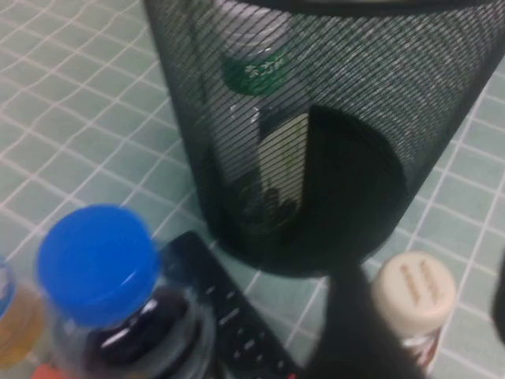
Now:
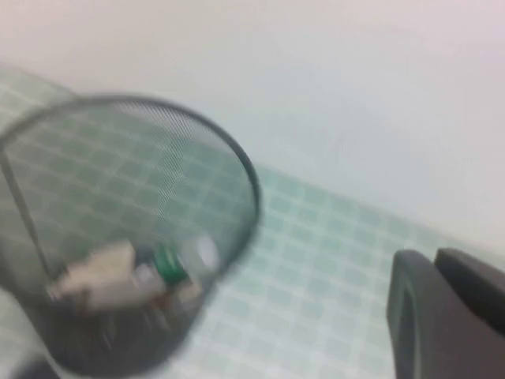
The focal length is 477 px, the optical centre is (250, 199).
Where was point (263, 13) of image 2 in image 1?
out of view
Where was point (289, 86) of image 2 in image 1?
out of view
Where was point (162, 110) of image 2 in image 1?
out of view
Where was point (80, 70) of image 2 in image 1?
out of view
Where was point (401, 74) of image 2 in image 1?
out of view
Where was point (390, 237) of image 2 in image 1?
out of view
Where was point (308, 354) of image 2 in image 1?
out of view
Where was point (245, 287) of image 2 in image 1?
[494, 188]
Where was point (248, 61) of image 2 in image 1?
out of view
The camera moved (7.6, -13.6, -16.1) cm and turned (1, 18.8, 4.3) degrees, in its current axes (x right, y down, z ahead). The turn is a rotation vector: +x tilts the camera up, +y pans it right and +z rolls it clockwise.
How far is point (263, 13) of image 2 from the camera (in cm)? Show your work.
Match in image 1: out of view, so can't triangulate
Depth: about 55.7 cm
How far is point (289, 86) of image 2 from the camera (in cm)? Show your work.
Match in image 1: out of view, so can't triangulate
Depth: about 62.8 cm
